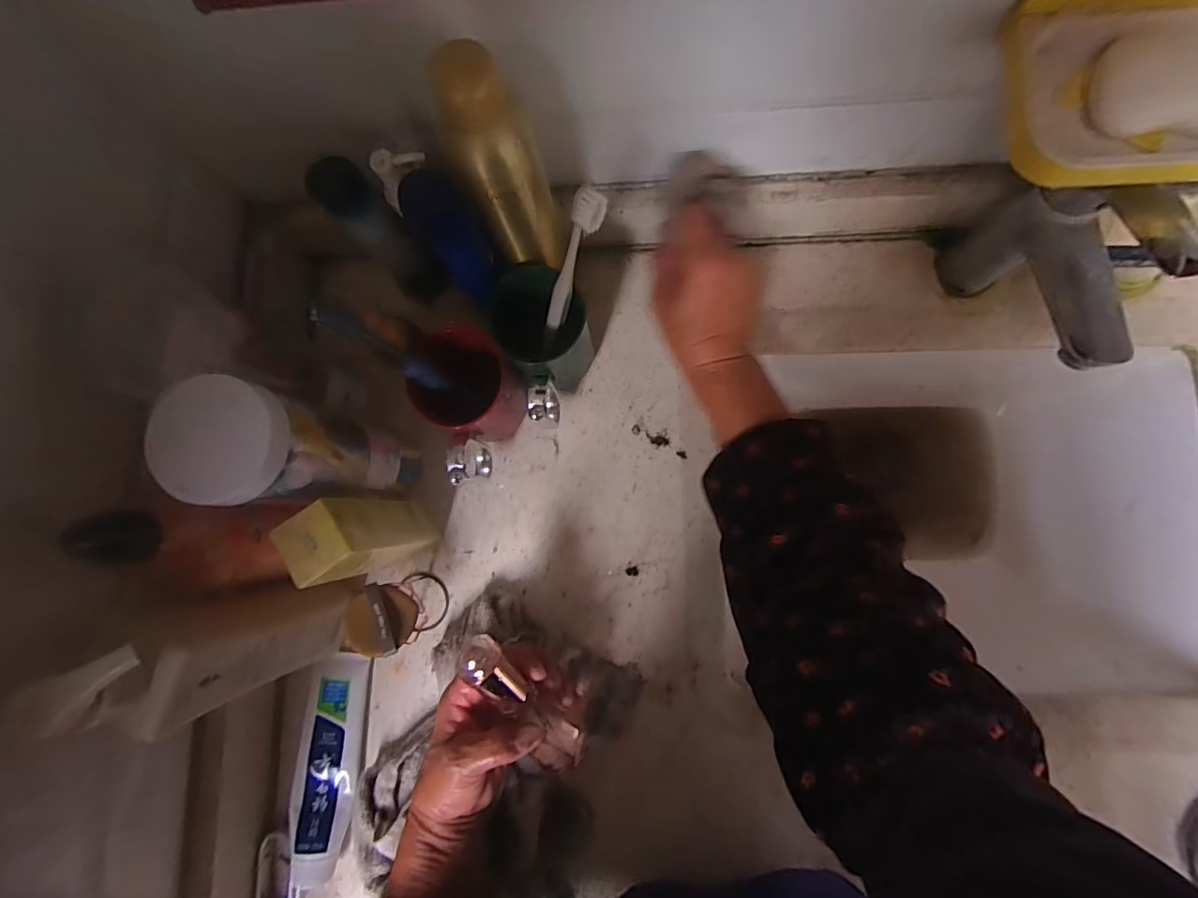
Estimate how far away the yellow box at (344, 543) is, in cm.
39.0
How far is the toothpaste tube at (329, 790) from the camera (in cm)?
43.2
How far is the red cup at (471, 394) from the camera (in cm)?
42.4
